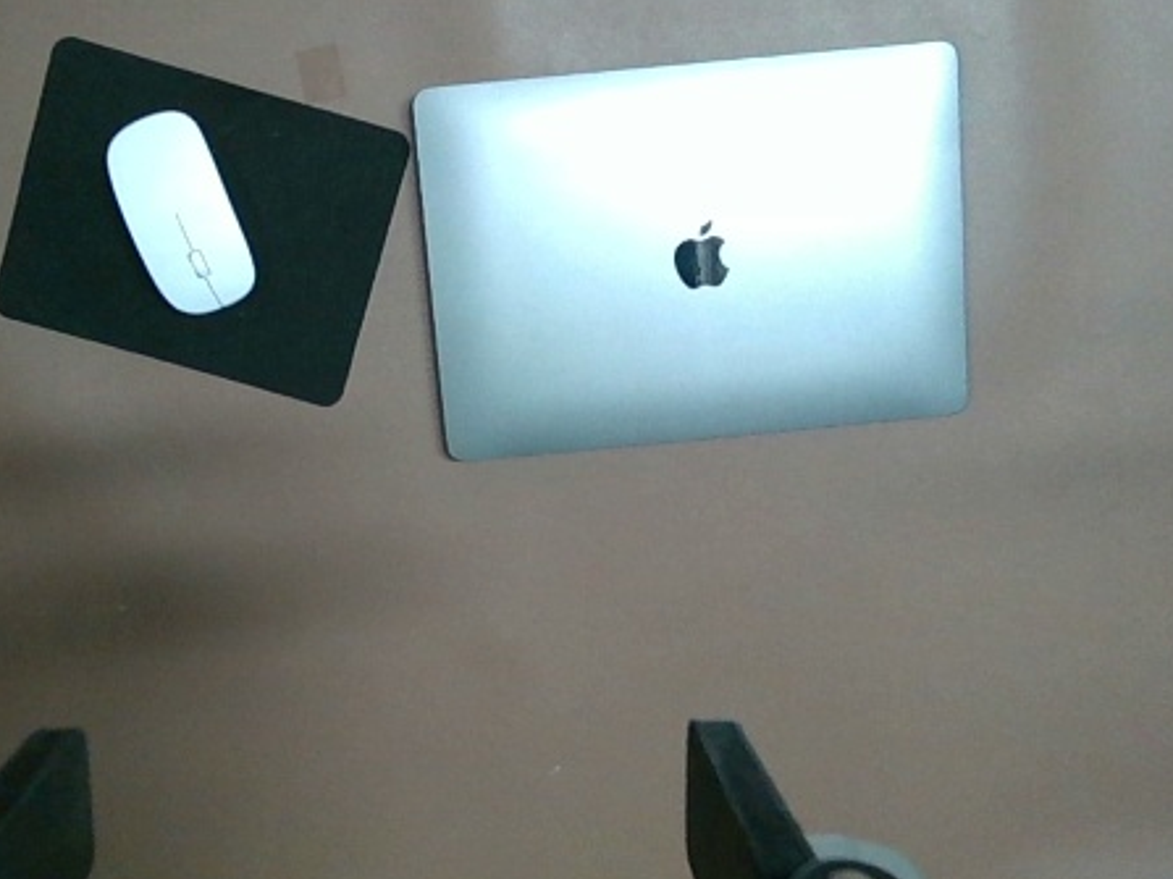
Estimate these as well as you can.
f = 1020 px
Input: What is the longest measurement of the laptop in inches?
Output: 11.9 inches
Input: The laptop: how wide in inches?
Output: 8.2 inches
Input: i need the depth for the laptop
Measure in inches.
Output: 22.5 inches
